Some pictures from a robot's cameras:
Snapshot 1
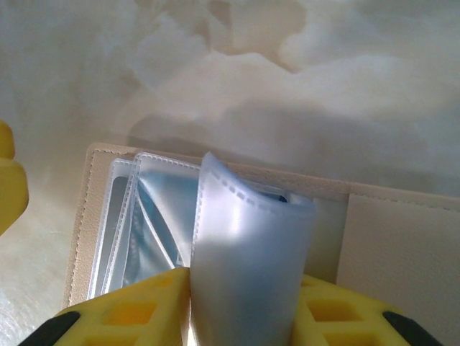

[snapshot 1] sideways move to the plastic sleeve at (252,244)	4 mm right
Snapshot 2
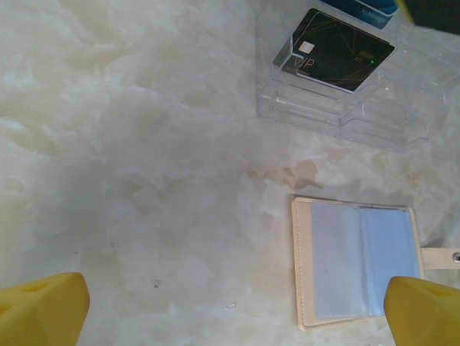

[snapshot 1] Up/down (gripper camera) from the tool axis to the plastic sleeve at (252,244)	Up
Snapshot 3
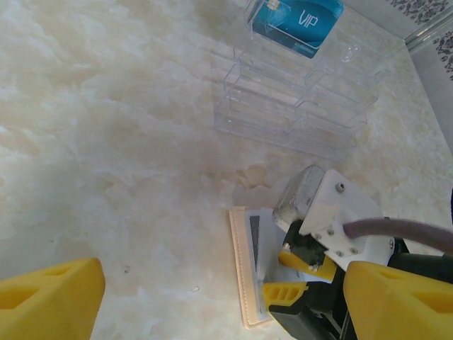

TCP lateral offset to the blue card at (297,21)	72 mm right
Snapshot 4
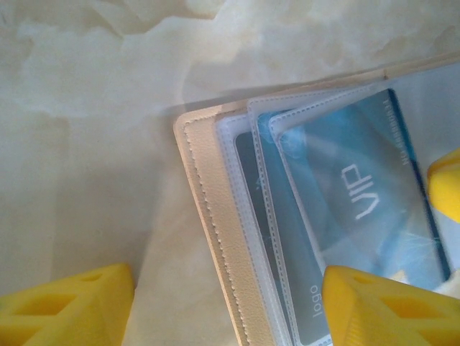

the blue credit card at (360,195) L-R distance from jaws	51 mm right
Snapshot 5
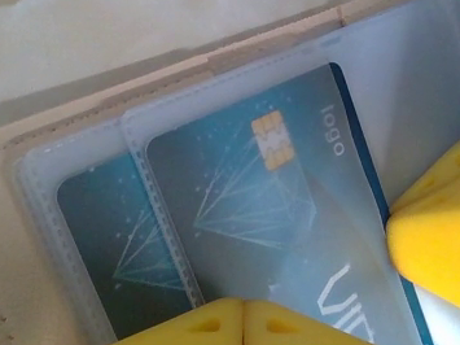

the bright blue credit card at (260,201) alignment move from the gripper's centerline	3 mm right, 13 mm up
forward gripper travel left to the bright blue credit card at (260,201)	22 mm
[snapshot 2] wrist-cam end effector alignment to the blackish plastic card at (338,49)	83 mm right, 62 mm up
